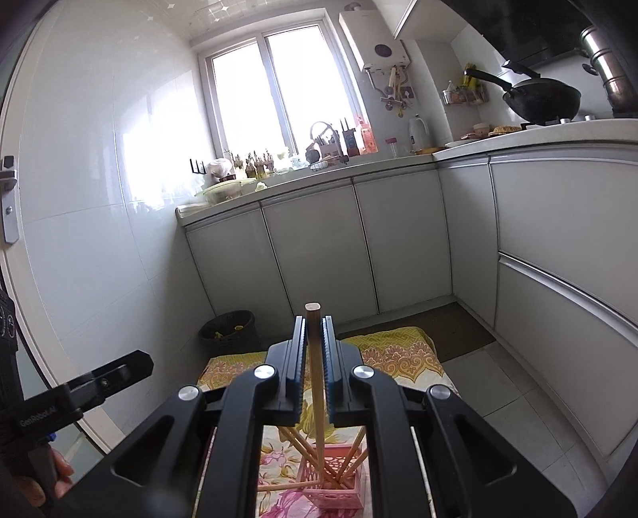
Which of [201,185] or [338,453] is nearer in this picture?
[338,453]

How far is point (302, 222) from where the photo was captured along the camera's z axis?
1034 millimetres

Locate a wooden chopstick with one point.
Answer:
(318, 383)

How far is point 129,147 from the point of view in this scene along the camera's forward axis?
68.2cm

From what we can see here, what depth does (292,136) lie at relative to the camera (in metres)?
1.537

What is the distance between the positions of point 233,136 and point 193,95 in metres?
0.462

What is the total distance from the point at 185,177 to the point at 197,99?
2.595 feet

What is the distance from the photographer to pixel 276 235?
1.050 meters

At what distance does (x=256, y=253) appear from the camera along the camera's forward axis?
1.074 metres

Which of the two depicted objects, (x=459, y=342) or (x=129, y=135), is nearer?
(x=129, y=135)

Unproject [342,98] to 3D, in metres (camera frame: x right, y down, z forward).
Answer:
(0.195, -1.158, 1.439)

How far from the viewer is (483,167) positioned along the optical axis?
62.0 centimetres

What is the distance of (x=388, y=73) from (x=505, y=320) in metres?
1.573

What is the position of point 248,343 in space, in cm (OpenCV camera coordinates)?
(-26.3, 31.7, 92.2)

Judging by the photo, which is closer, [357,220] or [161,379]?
[161,379]

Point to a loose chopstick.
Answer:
[287, 486]

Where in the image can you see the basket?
[339,484]

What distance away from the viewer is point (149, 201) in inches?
32.00

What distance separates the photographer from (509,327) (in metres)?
0.649

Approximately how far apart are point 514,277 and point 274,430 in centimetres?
79.6
